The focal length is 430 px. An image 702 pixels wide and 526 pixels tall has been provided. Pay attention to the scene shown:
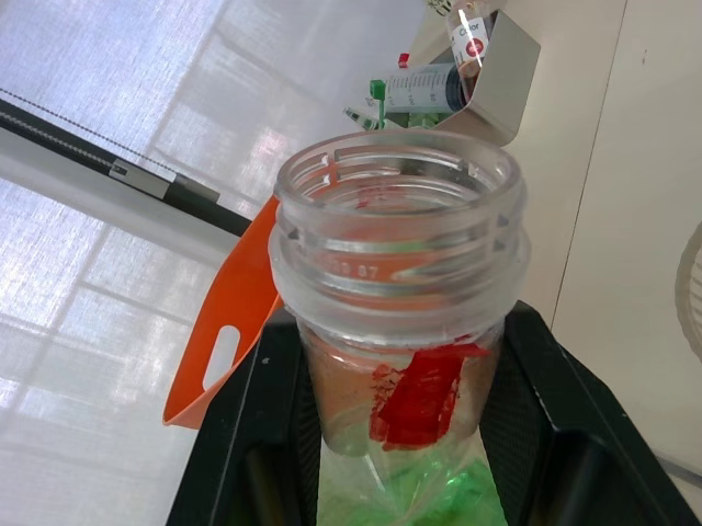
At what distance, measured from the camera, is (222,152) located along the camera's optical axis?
2.350 feet

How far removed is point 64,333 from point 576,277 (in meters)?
0.639

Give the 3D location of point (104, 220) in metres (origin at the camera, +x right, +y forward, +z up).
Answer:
(-0.359, 0.631, 0.061)

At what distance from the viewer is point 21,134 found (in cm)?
59.9

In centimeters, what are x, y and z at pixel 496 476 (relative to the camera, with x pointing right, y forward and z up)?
(2.6, 7.6, -3.8)

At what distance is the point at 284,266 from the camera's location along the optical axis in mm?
68

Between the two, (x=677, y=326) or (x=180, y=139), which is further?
(x=180, y=139)

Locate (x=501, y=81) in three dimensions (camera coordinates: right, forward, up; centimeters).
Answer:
(12.8, 36.3, 15.3)

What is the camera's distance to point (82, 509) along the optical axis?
58.7cm

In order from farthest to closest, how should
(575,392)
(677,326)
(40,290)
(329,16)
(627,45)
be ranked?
(329,16) > (40,290) > (627,45) > (677,326) > (575,392)

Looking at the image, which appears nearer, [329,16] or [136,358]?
[136,358]

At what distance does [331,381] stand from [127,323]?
0.651 m

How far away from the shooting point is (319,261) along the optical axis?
0.064 metres

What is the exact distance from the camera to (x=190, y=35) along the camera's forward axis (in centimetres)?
71.3

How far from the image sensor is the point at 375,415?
70 millimetres

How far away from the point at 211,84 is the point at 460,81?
0.473 meters

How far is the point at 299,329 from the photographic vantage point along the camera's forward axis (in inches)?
2.83

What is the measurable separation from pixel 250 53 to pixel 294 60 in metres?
0.079

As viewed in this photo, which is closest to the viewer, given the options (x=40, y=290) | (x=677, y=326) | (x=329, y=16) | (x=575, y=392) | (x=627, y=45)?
(x=575, y=392)

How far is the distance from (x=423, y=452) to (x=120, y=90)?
759 mm

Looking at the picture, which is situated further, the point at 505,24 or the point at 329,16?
the point at 329,16

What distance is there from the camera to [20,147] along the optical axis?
0.597 meters

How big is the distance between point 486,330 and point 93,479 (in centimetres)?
71.1
